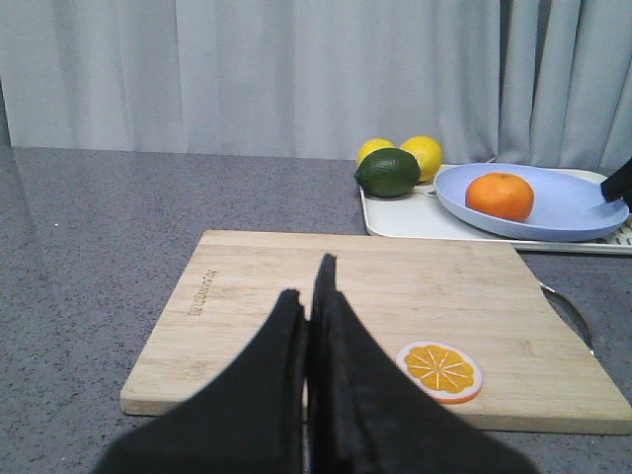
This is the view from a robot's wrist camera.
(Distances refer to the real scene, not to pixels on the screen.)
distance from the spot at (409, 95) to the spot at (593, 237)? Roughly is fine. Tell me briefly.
Close to 371 millimetres.
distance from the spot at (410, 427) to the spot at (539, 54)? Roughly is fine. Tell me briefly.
Close to 833 millimetres.
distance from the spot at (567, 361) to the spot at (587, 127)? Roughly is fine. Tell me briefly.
Close to 580 millimetres.
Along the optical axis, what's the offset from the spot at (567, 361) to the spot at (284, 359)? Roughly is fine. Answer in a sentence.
I'd say -271 millimetres.
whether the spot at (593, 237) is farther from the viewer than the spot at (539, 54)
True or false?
false
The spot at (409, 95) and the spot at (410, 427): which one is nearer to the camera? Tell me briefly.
The spot at (410, 427), it seems.
